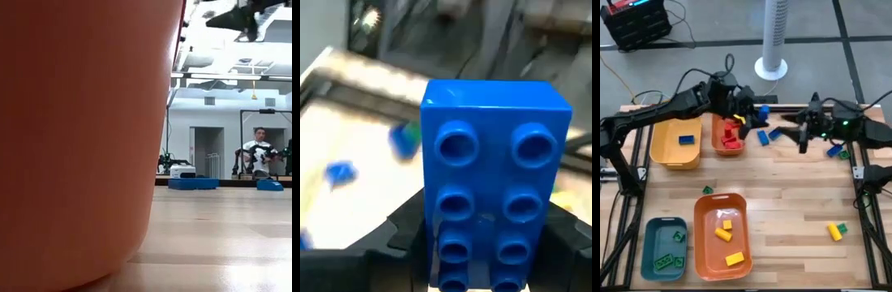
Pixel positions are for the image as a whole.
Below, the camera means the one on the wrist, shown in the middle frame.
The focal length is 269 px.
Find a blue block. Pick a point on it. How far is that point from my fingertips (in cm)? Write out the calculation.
Where the fingertips would meet: pixel (472, 198), depth ~ 11.0 cm
Blue block: pixel (494, 179), depth ~ 6.2 cm
Ahead = object depth - fingertip depth = 6.2 - 11.0 = -4.8 cm
Right of the fingertips ~ 0.0 cm
Down from the fingertips ~ -1.3 cm
Total distance = sqrt(ahead**2 + right**2 + down**2) = sqrt((-4.8)**2 + 0.0**2 + (-1.3)**2) = 5.0 cm
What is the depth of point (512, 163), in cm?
5.9
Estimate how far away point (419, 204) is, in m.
0.09
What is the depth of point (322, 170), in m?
0.43
